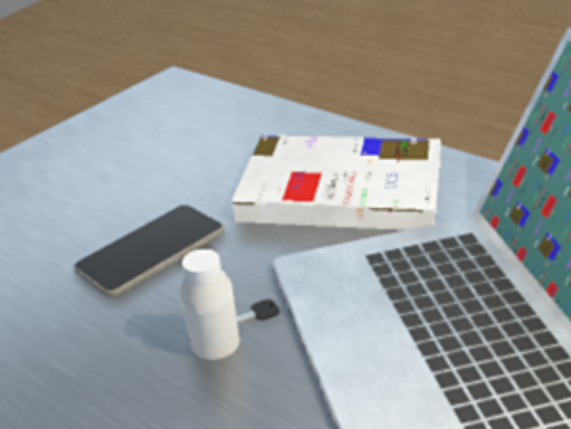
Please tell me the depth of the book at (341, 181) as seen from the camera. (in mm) Approx. 852 mm.
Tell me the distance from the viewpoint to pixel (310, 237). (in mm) Approx. 817 mm.
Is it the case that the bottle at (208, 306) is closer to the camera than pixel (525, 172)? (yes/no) Yes.
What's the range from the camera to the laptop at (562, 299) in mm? Approx. 666 mm.
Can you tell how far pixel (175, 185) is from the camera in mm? Approx. 924 mm.
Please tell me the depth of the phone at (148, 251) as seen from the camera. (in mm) Approx. 803 mm.
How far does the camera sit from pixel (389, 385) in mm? Approx. 617 mm.
